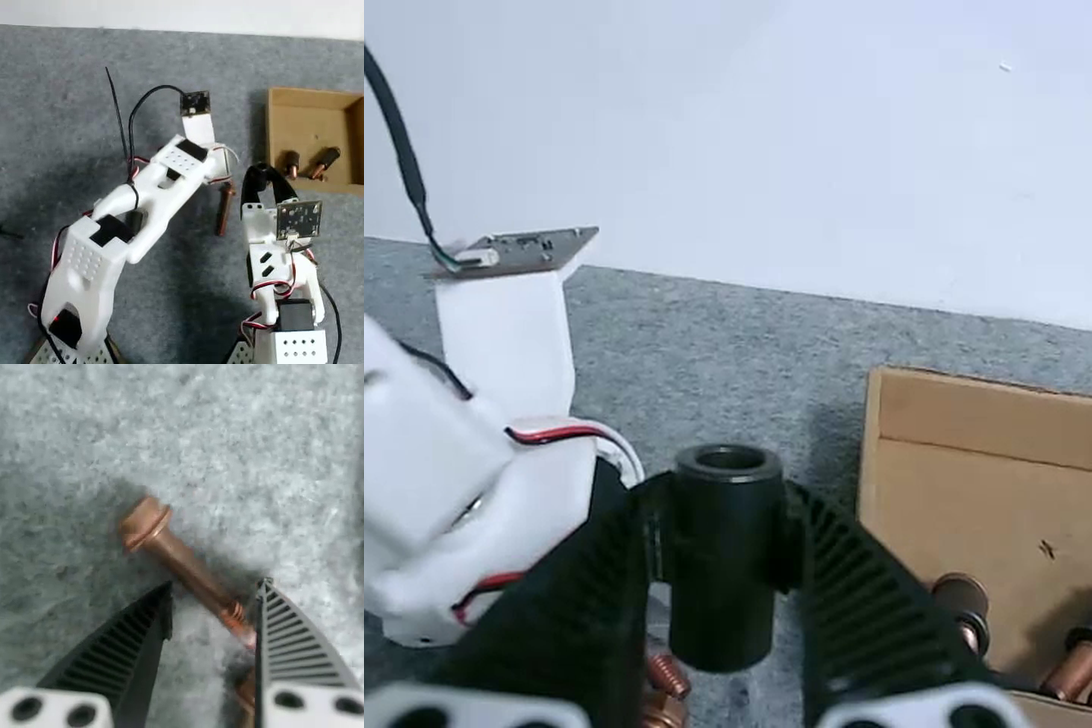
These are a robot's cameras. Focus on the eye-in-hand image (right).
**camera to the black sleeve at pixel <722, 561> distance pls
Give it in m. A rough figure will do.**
Close to 0.12 m.

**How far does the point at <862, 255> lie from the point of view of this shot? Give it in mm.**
Approximately 448 mm.

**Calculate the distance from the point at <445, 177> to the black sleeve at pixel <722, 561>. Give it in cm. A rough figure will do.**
roughly 42 cm

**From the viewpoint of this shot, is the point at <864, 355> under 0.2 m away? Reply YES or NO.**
NO

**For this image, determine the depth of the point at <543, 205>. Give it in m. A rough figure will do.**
About 0.46 m.

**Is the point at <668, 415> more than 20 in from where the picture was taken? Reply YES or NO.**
NO

